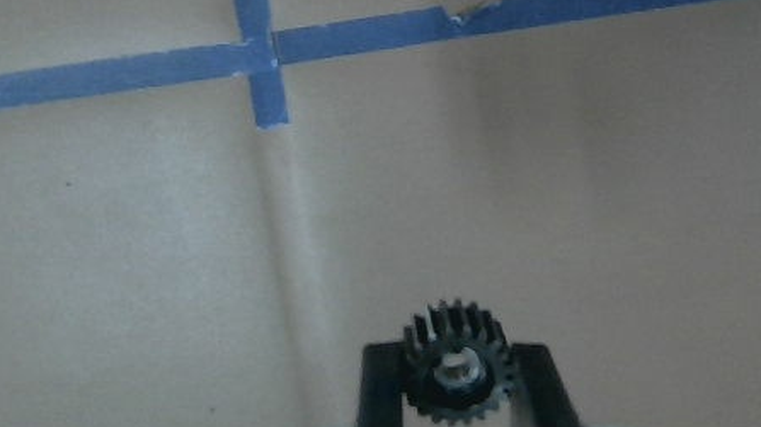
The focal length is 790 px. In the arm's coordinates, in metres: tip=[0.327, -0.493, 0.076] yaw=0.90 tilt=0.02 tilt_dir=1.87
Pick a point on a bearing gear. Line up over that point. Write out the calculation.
Bearing gear: at (452, 358)
Where the gripper would land: (455, 393)
Error right in the picture ≈ -0.002 m
Error up in the picture ≈ 0.012 m
Picture right, in the arm's axes = (cos(yaw), sin(yaw)) = (cos(0.90), sin(0.90)) = (0.622, 0.783)
Picture up, in the arm's axes = (-sin(yaw), cos(yaw)) = (-0.783, 0.622)
Move = error right · picture right + error up · picture up = -0.002 · (0.622, 0.783) + 0.012 · (-0.783, 0.622) = (-0.011, 0.006) m
Target = tip + move = (0.327, -0.493) + (-0.011, 0.006) = (0.316, -0.487) m
Distance to move = √((-0.011)² + 0.006²) = 0.013 m
Lined up before moving (within 0.02 m)? 0.013 < 0.02, so yes
